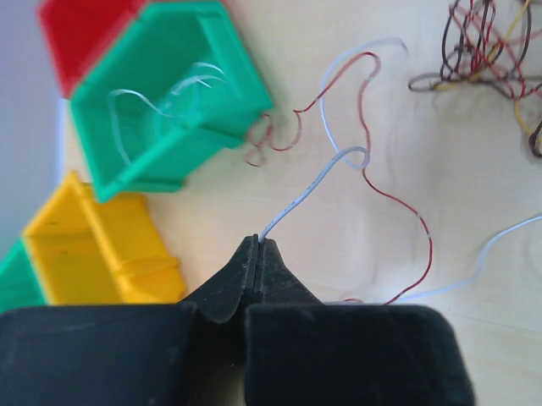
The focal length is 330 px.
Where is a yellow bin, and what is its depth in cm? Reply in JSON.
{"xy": [93, 257], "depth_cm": 41.4}
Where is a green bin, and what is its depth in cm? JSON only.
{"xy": [175, 42], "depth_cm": 31.2}
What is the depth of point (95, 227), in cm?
31.6
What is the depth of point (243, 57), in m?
0.289
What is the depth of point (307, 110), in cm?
29.6
